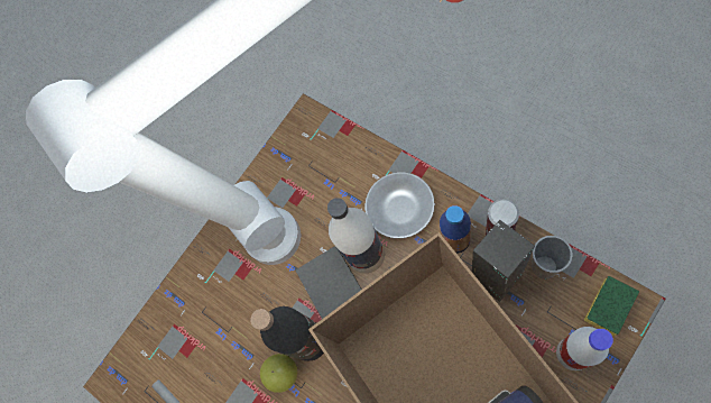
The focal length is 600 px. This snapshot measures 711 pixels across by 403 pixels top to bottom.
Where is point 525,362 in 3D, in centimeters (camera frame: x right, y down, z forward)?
(28.9, 27.3, 101.4)

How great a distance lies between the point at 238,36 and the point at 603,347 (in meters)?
0.654

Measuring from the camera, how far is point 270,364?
3.595 ft

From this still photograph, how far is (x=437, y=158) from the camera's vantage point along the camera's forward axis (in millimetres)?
1994

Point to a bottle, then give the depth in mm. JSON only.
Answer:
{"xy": [354, 237], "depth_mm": 992}

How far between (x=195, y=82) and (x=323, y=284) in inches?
22.08

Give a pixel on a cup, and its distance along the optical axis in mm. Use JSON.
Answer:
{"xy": [551, 256], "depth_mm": 1124}

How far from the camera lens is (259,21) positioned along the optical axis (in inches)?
27.87

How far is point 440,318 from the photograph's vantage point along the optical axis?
113.0 centimetres

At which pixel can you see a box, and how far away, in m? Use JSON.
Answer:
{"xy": [329, 281], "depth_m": 1.161}

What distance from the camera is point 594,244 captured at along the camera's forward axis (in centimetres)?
181.7

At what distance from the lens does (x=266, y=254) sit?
1.197 m

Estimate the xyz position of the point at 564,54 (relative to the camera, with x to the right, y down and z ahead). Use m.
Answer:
(0.710, -0.499, 2.041)

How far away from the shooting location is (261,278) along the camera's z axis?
1.219 metres

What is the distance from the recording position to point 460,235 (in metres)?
1.057

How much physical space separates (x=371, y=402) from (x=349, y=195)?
425 millimetres

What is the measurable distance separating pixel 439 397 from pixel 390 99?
1.240m
